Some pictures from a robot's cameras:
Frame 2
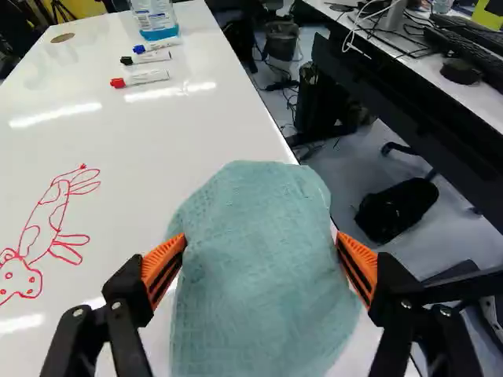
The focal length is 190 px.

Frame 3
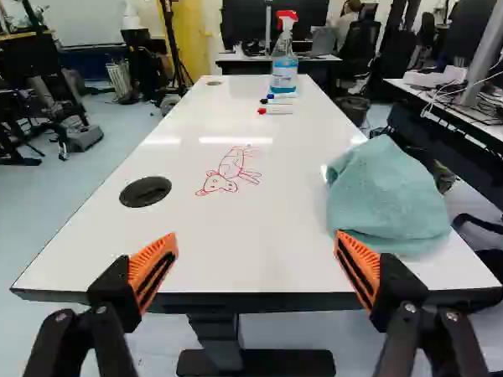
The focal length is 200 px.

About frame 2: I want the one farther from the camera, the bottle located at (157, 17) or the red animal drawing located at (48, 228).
bottle

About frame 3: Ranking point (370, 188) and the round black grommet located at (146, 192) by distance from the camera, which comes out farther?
round black grommet located at (146, 192)

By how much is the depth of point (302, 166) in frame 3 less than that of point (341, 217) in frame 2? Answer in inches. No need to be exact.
26

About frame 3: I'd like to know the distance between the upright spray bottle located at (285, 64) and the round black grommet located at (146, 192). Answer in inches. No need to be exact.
29

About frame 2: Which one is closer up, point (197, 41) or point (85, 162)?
point (85, 162)

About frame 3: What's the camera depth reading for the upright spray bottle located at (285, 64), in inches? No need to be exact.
31

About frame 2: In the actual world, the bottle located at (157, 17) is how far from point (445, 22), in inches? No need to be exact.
35

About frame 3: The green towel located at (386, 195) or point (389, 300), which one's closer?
point (389, 300)

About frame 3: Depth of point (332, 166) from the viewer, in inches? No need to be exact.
13

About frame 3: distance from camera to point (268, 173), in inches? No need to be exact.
16

